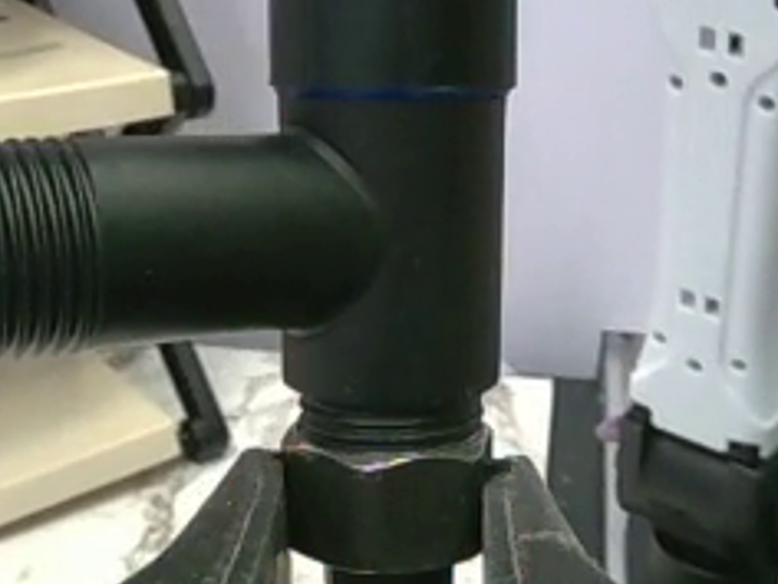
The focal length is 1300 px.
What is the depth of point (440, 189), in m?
0.131
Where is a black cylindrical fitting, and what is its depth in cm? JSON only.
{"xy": [18, 245], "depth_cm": 11.9}
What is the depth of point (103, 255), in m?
0.121
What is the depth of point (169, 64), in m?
0.657
